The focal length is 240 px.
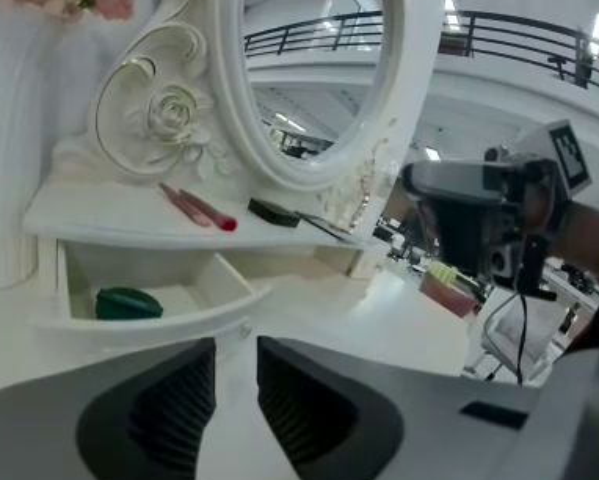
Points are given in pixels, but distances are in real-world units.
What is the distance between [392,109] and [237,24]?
0.485m

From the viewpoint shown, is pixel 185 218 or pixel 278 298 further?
pixel 278 298

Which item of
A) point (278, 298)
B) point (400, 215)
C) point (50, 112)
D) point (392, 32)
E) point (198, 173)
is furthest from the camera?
point (400, 215)

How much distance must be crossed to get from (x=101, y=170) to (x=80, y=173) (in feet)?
0.076

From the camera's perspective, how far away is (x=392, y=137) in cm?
63.4

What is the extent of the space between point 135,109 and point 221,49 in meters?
0.127

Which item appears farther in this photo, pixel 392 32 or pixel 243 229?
pixel 392 32

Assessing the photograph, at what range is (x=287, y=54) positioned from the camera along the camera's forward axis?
3.627 meters

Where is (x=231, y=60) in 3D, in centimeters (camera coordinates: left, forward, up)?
(7.3, 23.8, 22.3)

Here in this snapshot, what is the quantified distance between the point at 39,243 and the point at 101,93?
16.6 centimetres

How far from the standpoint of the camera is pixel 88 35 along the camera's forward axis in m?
0.124

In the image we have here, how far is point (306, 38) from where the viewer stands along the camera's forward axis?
3.519m

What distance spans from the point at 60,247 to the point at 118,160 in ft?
0.442

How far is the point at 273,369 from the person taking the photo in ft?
0.294

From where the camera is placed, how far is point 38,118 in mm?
106

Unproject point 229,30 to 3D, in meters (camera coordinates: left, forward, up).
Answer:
(0.069, 0.216, 0.253)

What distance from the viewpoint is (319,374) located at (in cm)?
7.4

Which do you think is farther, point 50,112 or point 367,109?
point 367,109

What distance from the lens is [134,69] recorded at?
0.170m

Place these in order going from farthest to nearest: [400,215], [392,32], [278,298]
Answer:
[400,215] > [392,32] > [278,298]

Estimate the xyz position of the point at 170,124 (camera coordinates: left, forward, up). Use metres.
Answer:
(0.138, 0.218, 0.130)

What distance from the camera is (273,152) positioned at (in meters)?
0.361

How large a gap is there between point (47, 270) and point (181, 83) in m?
0.241
